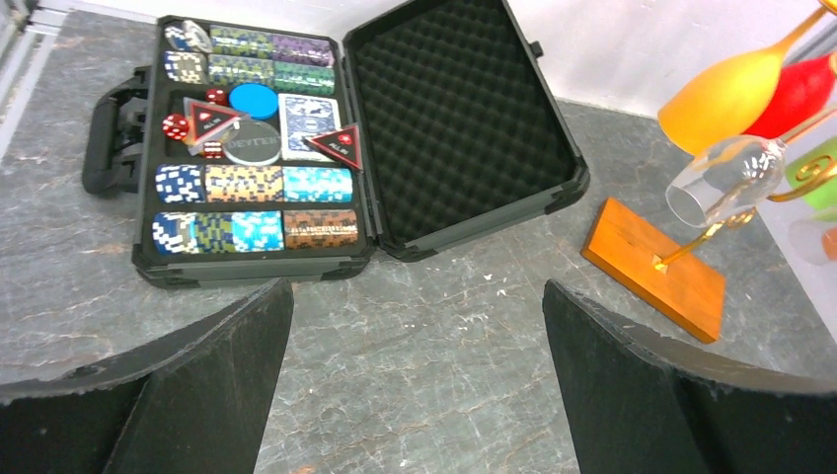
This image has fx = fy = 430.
How much further along its pointing direction must the tool tip go to reach the level of the black case near (475, 167)?
Options: 256 millimeters | 548 millimeters
Answer: 256 millimeters
Measure the sideways offset of the black case near (475, 167) from the jaws.
Options: left by 55 millimeters | right by 55 millimeters
Answer: right by 55 millimeters
